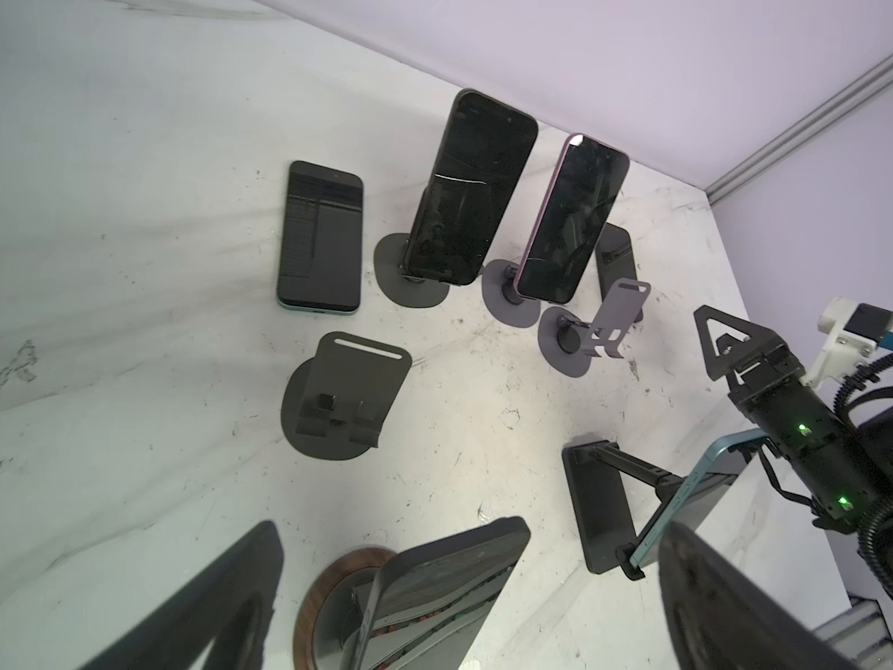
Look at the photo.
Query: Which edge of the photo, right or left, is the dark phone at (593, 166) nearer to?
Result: Right
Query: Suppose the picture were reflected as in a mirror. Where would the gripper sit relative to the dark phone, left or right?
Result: Right
